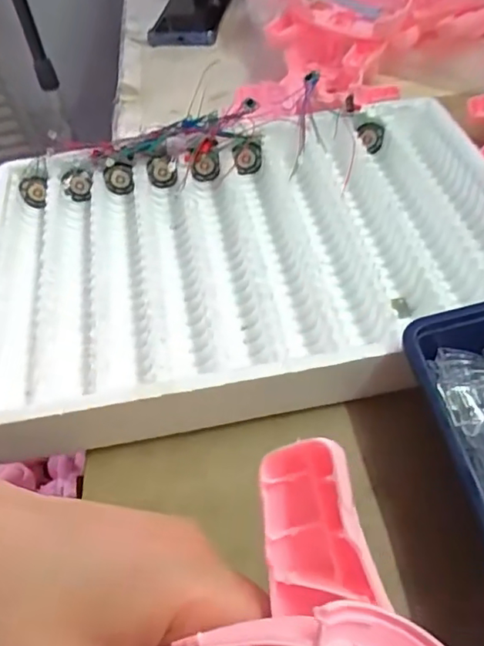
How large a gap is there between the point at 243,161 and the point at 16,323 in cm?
22.1

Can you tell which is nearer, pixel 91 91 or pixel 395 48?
pixel 395 48

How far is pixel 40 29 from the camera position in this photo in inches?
47.61

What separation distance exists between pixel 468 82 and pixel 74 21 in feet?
3.036

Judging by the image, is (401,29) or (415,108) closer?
(415,108)

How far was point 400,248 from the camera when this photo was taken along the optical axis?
36.4cm

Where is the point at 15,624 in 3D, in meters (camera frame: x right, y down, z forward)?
(-0.051, 0.068, 0.120)

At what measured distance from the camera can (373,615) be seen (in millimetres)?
103

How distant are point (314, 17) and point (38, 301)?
38.4cm

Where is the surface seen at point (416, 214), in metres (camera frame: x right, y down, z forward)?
(0.124, -0.075, 0.406)

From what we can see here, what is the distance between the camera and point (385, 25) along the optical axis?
528 mm

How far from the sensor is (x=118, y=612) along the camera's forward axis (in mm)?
123

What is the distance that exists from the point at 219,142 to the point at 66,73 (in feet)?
3.349

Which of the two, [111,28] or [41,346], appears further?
[111,28]

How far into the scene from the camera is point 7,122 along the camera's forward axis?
1483mm

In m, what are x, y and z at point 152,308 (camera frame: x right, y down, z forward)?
(-0.054, -0.008, 0.335)

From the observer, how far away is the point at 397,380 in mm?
307

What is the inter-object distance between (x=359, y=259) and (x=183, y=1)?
69.4cm

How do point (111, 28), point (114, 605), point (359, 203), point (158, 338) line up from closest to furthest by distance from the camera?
1. point (114, 605)
2. point (158, 338)
3. point (359, 203)
4. point (111, 28)

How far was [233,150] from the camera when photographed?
451mm

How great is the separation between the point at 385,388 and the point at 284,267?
0.380ft

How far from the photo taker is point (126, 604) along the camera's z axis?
0.124 metres

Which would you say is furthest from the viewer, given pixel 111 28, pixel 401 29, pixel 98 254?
pixel 111 28
